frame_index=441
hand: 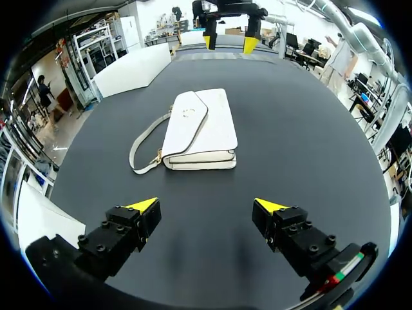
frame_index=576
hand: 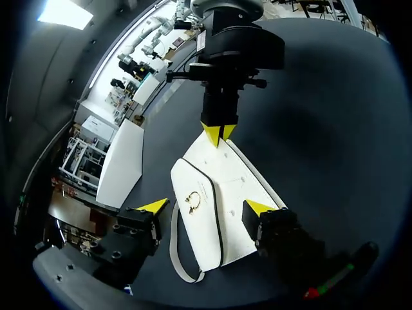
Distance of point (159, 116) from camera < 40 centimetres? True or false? false
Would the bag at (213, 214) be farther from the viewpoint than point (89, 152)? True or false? false
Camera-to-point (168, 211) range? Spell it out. eleven centimetres
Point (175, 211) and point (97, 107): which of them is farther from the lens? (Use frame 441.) point (97, 107)
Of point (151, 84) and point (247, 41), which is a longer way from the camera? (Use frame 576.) point (151, 84)
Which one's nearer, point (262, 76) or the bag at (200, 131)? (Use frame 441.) the bag at (200, 131)
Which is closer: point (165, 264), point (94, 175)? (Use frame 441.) point (165, 264)
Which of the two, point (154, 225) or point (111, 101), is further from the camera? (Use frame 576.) point (111, 101)
